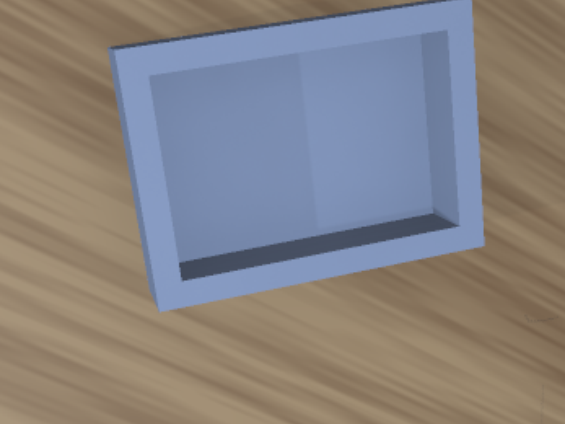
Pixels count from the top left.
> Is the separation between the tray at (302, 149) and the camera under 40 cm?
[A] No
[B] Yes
B
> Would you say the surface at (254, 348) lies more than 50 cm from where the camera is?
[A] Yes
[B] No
B
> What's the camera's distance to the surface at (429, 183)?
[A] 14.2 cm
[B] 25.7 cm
B
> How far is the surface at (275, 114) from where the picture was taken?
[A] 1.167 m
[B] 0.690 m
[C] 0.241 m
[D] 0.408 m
C
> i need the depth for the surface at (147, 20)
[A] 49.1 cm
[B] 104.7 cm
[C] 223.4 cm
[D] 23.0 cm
D
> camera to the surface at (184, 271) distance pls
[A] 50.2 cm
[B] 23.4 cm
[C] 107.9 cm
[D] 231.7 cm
B
